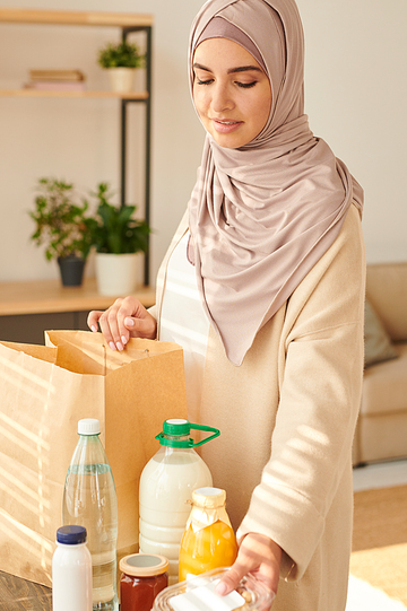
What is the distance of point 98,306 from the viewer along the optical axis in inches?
135

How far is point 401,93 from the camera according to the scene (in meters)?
4.46

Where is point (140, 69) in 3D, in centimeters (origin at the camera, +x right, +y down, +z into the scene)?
(-31, -116, 389)

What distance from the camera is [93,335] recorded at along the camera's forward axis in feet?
3.82

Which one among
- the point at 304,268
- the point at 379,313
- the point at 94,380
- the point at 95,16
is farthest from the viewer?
the point at 379,313

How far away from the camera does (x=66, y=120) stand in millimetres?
3789

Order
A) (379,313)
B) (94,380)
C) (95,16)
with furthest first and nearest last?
1. (379,313)
2. (95,16)
3. (94,380)

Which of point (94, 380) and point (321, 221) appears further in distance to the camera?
point (321, 221)

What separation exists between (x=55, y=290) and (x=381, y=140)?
2.07 metres

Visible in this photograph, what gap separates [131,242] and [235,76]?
2.42 m

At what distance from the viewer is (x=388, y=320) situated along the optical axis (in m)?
4.19

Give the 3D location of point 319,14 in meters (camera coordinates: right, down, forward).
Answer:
(0.61, -1.53, 4.18)

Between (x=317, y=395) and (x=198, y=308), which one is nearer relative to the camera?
(x=317, y=395)

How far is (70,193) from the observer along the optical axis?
12.6 feet

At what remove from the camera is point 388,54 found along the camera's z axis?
4384 millimetres

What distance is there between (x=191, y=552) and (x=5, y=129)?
3166mm

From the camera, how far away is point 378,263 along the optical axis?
4.49 meters

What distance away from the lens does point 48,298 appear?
3369mm

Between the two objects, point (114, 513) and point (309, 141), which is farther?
point (309, 141)

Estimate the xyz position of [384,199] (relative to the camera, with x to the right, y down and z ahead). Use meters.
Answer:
(1.03, -0.60, 4.51)

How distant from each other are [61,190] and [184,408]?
2778 mm

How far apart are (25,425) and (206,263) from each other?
1.33ft

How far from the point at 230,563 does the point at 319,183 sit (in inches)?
21.7
